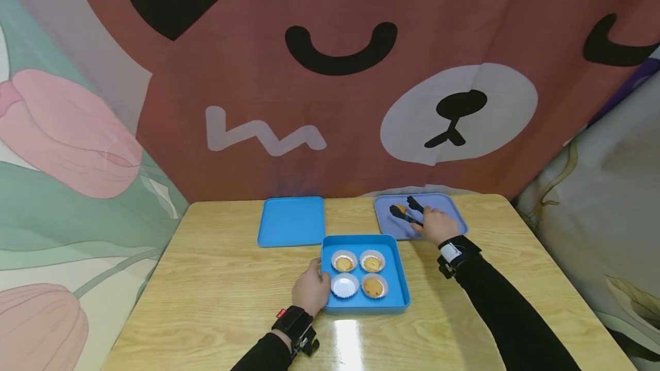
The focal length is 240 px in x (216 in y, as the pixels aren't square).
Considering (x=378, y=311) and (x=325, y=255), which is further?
(x=325, y=255)

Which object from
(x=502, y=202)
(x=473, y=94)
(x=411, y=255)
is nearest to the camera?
(x=473, y=94)

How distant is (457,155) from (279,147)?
46.2cm

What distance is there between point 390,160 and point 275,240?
391 millimetres

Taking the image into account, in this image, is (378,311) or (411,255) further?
(411,255)

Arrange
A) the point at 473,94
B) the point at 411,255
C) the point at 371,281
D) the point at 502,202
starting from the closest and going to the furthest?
the point at 473,94, the point at 371,281, the point at 411,255, the point at 502,202

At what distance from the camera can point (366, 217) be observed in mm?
721

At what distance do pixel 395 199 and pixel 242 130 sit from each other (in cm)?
48.3

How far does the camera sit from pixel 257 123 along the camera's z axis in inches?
21.44

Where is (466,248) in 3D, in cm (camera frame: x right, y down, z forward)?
(26.3, 13.2, 46.2)

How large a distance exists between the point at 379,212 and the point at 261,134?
410mm

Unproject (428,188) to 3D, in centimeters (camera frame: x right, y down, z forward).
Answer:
(30.9, 1.0, 74.7)

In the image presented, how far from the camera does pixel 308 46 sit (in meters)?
0.412

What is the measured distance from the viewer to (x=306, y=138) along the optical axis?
0.573m

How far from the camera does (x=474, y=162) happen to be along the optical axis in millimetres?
663

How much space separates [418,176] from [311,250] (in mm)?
377

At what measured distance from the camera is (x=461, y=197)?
30.60 inches

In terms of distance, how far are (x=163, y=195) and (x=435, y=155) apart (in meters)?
0.733

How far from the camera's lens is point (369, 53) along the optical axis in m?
0.420

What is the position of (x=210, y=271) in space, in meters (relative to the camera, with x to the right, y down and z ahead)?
(-0.292, 0.237, 0.606)

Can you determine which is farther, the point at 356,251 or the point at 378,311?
the point at 356,251

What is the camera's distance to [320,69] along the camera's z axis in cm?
43.2

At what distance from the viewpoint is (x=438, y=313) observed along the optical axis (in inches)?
20.48
